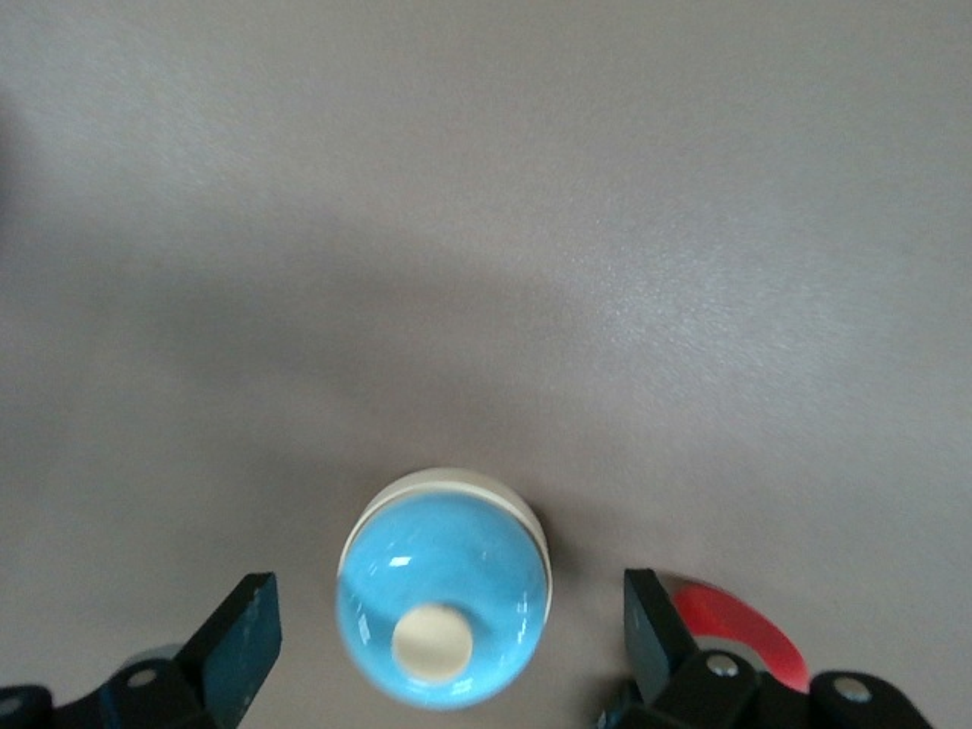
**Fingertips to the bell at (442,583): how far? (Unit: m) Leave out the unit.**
0.019

